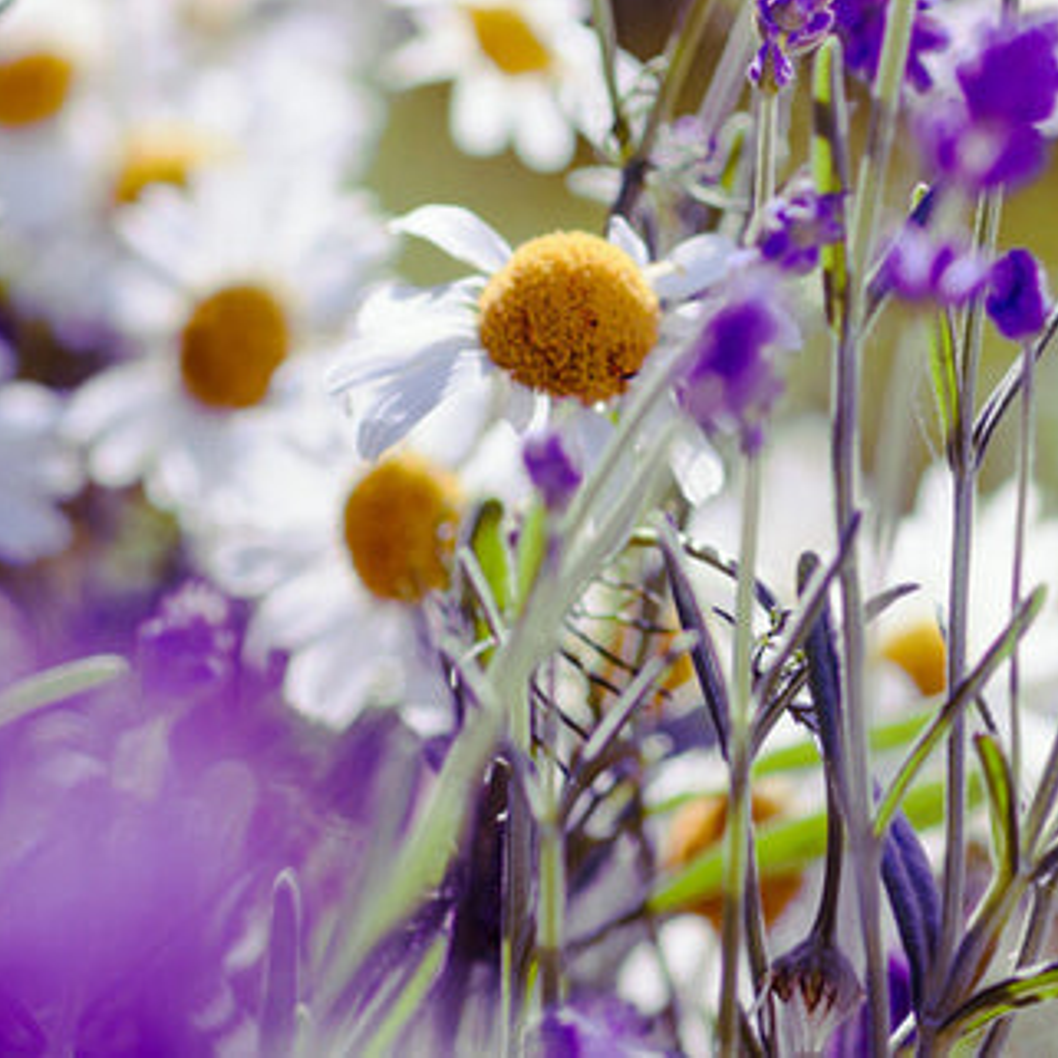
| the point at x=571, y=397 distance to camera | 289 mm |
| depth to the yellow pollen disc @ x=568, y=318 | 287 mm |
| measured depth of the point at x=535, y=387 | 289 mm |
| 3D distance between the yellow pollen disc @ x=568, y=318 and the point at x=159, y=113 | 169 mm |
